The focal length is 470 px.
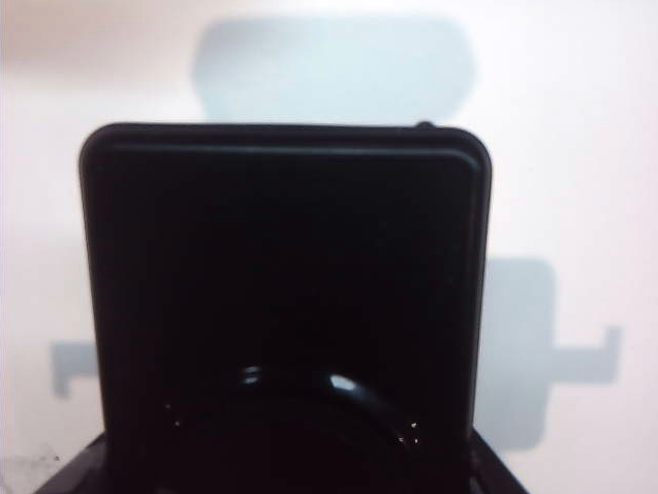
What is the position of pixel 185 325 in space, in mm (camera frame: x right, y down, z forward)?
(-25, 14, 82)

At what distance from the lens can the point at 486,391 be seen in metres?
0.16

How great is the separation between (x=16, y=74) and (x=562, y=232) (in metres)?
0.18

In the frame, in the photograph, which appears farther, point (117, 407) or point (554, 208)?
point (554, 208)

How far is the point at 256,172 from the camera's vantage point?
0.254ft

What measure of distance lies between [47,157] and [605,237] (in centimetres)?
17.9

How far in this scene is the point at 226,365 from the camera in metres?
0.08

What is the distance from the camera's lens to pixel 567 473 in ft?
0.53

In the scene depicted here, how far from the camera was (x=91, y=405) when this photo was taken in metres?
0.16

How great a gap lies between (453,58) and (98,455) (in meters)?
0.14

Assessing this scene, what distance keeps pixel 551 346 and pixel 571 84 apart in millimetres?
83

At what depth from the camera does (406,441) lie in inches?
3.18

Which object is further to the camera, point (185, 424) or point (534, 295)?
point (534, 295)

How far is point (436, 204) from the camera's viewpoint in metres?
0.08

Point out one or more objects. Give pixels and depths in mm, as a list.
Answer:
- power bank (283, 300): 81 mm

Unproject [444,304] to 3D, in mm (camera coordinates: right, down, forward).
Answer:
(20, 10, 80)

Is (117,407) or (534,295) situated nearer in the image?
(117,407)

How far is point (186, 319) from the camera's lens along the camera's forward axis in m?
0.08
